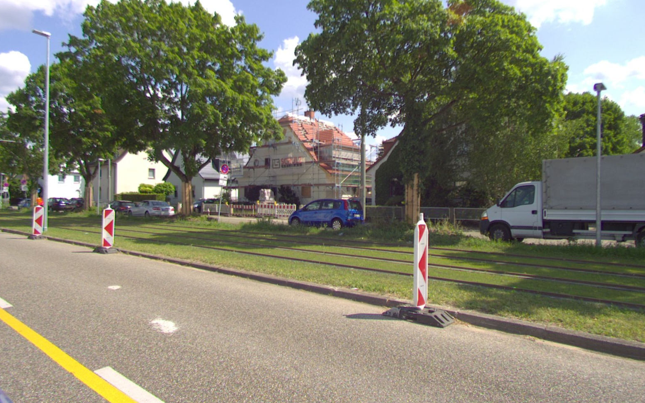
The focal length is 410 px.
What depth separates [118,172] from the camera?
196 ft

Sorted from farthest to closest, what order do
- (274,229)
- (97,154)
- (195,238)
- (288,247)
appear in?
1. (97,154)
2. (274,229)
3. (195,238)
4. (288,247)

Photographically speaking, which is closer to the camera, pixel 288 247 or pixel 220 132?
pixel 288 247

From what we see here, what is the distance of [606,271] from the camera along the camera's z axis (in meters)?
8.61

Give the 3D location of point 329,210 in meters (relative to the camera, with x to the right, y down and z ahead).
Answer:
(0.33, 0.39, 19.19)

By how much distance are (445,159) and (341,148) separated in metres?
12.9

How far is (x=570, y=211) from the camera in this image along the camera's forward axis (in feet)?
42.3

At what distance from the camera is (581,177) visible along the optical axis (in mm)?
12764

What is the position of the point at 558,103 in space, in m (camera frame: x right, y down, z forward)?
(7.81, -3.18, 13.70)

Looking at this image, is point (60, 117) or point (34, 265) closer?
point (34, 265)

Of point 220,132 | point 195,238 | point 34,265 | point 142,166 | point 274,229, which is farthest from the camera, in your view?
point 142,166

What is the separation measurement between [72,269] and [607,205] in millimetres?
14066

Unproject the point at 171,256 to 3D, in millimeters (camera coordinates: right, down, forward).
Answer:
(-3712, 1310, 10100)

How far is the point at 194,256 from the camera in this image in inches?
398

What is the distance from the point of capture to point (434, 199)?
992 inches

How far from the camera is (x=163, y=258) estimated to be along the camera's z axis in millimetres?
9979

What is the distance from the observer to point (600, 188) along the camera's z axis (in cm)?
1241

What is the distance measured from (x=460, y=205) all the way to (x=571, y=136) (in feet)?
24.7

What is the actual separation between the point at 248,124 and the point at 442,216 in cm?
1419

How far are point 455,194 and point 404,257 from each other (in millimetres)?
14469

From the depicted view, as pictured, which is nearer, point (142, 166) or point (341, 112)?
point (341, 112)

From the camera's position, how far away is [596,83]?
37.8 feet

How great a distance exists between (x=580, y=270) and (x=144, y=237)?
48.5 feet
